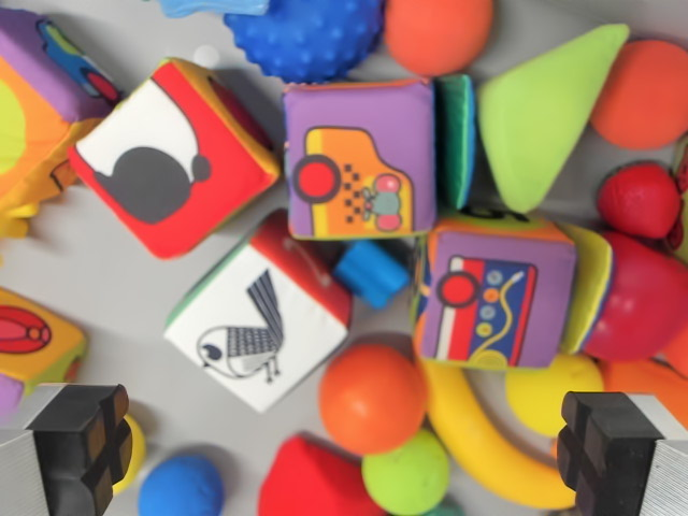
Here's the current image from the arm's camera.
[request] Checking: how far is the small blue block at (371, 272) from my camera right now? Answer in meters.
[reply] From where the picture was taken, the small blue block at (371, 272) is about 0.347 meters away.
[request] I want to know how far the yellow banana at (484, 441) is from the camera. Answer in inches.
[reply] Seen from the camera, the yellow banana at (484, 441) lies at a depth of 14.9 inches.
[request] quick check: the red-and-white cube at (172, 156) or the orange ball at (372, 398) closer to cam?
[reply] Between the red-and-white cube at (172, 156) and the orange ball at (372, 398), the lens is nearest to the red-and-white cube.
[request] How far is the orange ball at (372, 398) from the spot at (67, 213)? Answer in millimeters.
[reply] distance from the orange ball at (372, 398) to the spot at (67, 213) is roughly 241 millimeters
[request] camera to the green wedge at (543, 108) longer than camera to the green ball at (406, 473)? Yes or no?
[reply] no
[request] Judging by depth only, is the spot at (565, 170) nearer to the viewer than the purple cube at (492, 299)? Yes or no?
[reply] no
